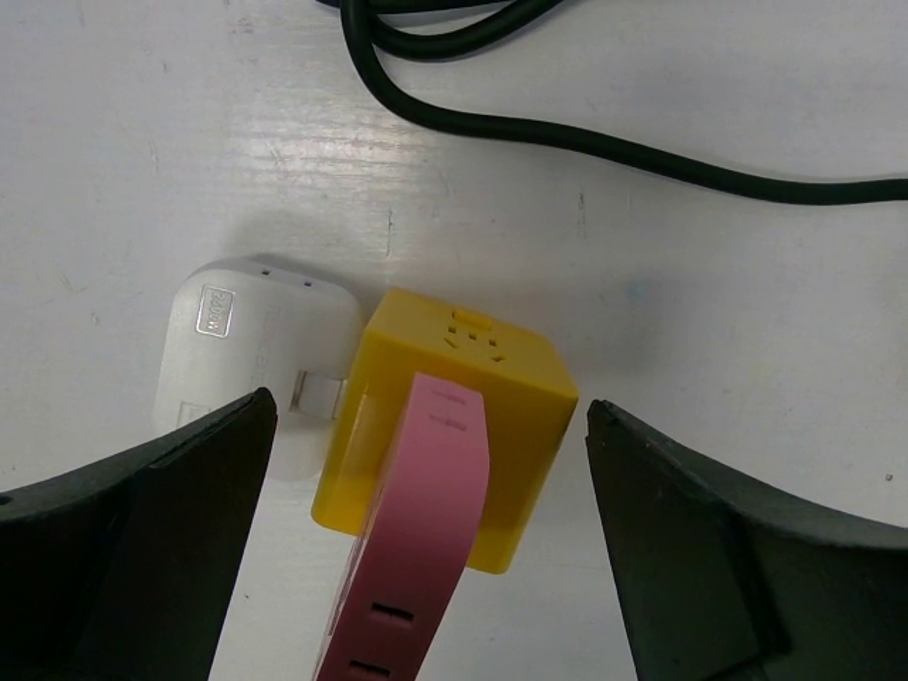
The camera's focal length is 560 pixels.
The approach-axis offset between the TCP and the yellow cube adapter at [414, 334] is fifteen millimetres.
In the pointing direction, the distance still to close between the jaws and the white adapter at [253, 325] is twenty-five millimetres.
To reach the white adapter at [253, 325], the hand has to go left.
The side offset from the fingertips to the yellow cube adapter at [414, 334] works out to four millimetres left.
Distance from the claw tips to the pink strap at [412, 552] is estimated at sixty-three millimetres.
